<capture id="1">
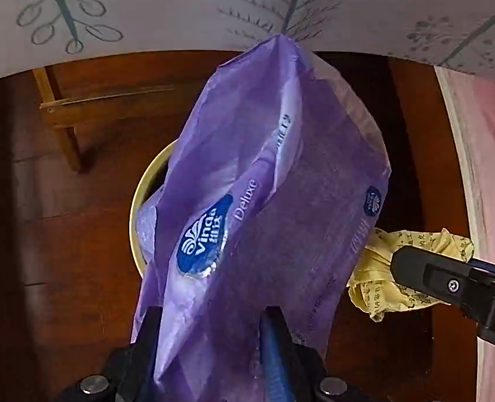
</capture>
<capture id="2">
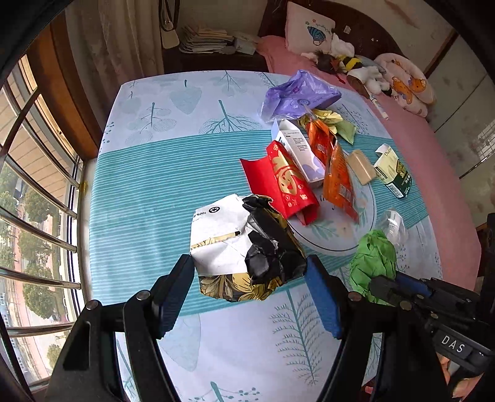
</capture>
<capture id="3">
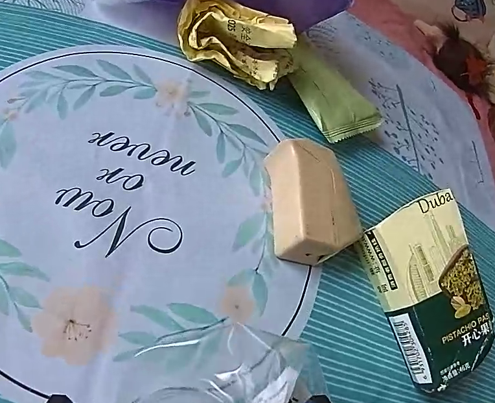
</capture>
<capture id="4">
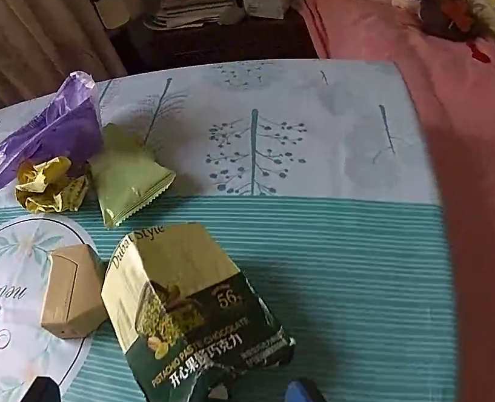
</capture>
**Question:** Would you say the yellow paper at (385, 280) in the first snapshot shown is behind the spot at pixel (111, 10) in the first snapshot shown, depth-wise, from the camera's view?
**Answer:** Yes

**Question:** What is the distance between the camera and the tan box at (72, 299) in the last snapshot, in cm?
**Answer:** Looks like 21 centimetres.

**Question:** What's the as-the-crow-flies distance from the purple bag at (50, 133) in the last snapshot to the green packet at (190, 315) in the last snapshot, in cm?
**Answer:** roughly 20 centimetres

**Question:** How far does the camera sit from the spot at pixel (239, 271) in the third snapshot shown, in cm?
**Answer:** It's about 18 centimetres away.

